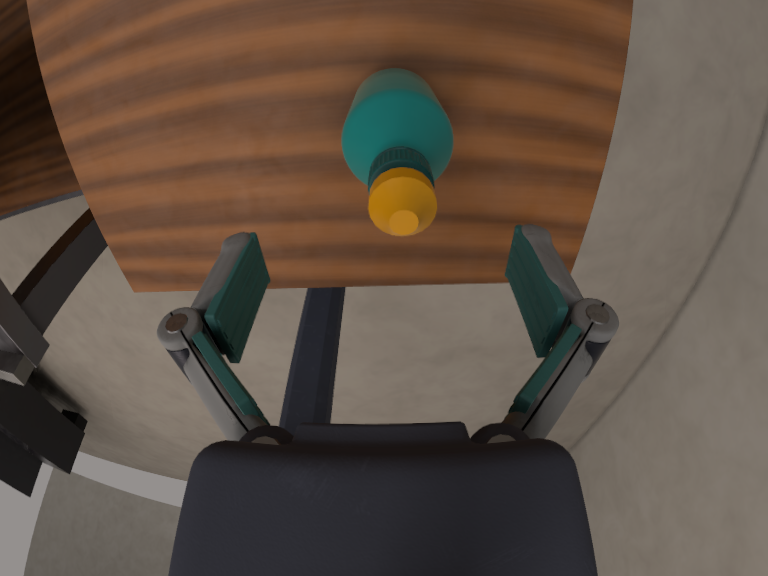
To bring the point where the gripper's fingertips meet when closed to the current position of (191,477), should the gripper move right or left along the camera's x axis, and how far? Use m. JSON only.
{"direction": "left", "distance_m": 0.034}

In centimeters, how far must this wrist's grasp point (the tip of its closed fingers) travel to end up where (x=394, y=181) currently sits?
3.1

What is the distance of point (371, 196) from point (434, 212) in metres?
0.028

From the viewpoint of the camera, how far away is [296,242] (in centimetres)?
39.3

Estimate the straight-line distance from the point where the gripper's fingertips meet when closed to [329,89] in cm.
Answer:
22.0

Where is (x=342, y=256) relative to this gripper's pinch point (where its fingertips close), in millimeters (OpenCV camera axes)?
(-48, -22, 271)

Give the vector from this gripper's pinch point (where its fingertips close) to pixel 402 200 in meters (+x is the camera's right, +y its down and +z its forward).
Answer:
(0.007, -0.021, 0.006)

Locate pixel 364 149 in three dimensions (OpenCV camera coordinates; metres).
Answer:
(-0.011, -0.078, 0.191)

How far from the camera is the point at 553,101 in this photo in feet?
0.910

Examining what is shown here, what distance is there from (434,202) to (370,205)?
0.090ft

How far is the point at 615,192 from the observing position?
1110mm

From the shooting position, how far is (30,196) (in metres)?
0.683

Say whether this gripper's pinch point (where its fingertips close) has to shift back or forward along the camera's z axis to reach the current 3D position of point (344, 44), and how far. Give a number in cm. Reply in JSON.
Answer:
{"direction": "forward", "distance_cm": 11.6}

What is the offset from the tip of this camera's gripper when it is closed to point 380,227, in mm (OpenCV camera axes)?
(-2, -13, 22)

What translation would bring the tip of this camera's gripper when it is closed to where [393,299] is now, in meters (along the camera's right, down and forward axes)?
(0.039, 0.062, 1.354)

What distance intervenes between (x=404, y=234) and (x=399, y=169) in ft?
0.094

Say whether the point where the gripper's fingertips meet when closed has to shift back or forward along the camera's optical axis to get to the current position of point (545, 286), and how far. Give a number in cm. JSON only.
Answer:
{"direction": "back", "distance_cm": 3.4}

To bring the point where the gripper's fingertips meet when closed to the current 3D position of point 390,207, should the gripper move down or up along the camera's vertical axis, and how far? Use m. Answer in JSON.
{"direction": "up", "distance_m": 0.018}

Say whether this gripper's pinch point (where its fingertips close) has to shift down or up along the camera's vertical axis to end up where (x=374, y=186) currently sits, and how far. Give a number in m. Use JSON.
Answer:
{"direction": "up", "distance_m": 0.029}

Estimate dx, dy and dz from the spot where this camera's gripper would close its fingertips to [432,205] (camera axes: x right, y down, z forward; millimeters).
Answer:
(20, -21, 13)
